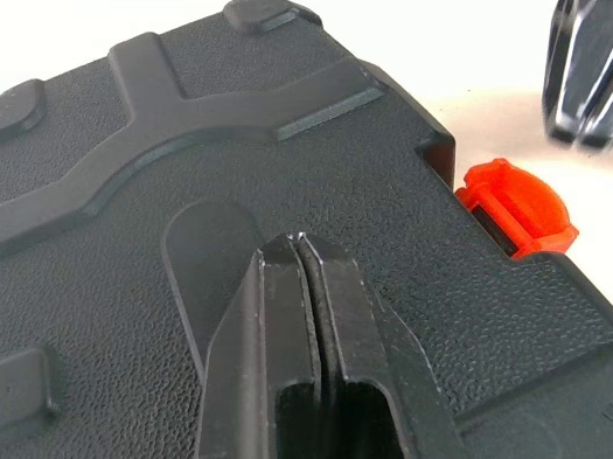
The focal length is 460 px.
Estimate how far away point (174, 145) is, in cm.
13.5
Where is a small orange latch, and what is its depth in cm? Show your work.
Position in the image: (516, 208)
Edge pixels: (478, 165), (562, 252)
Apparent size = sqrt((562 - 478)^2 + (252 - 165)^2) = 121 px
Physical size: about 2.8 cm
Depth = focal length * physical size / apparent size = 460 * 2.8 / 121 = 10.6 cm
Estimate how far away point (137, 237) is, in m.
0.121
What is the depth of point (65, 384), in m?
0.103
